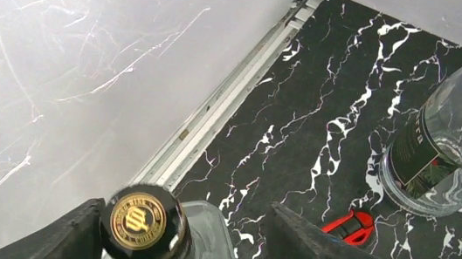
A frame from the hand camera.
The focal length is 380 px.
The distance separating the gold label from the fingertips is 33 mm.
